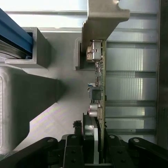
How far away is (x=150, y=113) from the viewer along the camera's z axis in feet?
0.623

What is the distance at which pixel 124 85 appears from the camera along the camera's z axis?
0.189 m

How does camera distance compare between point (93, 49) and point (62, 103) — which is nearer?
point (93, 49)

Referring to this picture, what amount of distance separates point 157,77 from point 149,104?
3.9 centimetres

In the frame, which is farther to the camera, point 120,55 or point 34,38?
point 120,55

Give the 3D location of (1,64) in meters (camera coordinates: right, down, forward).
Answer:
(-0.108, -0.026, 0.178)

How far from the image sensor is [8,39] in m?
0.101

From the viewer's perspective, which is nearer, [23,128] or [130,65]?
[23,128]

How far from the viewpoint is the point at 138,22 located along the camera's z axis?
187 mm

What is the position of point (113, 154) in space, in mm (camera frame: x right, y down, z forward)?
(18, 43, 83)

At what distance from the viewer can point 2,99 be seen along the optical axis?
1.64 inches

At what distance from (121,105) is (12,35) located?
153 mm

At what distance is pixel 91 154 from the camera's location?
10.6cm

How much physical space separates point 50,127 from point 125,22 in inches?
6.88

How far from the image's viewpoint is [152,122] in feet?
0.624

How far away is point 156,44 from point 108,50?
0.064m

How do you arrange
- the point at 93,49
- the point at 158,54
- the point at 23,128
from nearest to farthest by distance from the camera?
1. the point at 23,128
2. the point at 93,49
3. the point at 158,54

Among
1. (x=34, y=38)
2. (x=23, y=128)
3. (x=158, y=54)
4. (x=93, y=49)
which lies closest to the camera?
(x=23, y=128)

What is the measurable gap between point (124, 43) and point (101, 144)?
0.448ft

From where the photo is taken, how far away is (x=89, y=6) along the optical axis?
0.201 ft

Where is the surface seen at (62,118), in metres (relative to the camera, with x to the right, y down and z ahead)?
(-0.029, 0.047, 0.184)

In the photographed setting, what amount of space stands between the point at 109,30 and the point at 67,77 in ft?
0.369

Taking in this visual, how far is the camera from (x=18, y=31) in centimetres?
11.2
